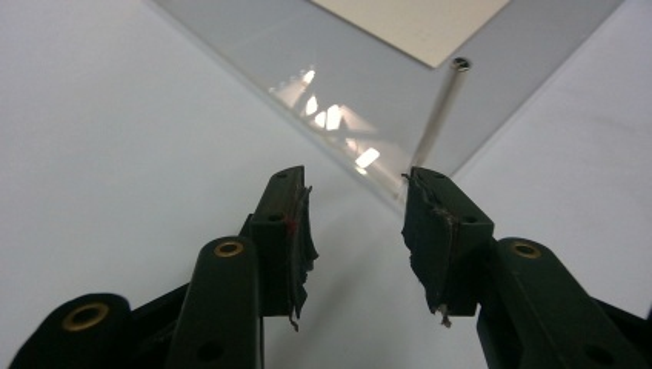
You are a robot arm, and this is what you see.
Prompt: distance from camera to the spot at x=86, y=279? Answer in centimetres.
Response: 13 cm

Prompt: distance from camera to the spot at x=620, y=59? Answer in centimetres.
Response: 22 cm

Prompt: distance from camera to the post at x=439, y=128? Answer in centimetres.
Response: 18 cm

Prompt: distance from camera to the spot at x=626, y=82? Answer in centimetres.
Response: 21 cm

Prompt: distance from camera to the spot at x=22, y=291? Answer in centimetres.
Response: 13 cm

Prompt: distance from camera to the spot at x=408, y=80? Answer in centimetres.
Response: 20 cm

